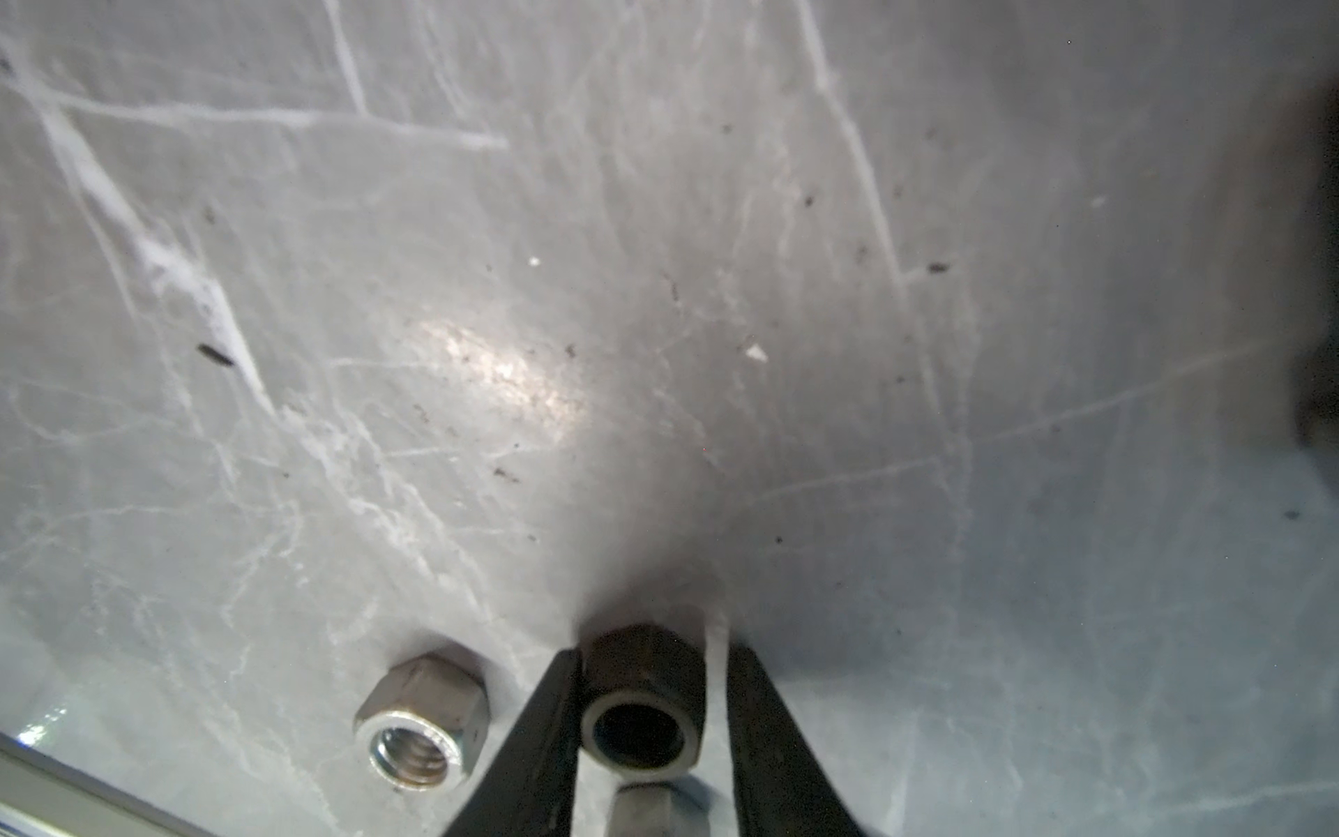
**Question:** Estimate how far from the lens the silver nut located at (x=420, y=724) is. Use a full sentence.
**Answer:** Along the camera's viewing axis, the silver nut located at (x=420, y=724) is 9.3 centimeters out.

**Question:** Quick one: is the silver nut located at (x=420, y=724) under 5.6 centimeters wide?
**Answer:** Yes

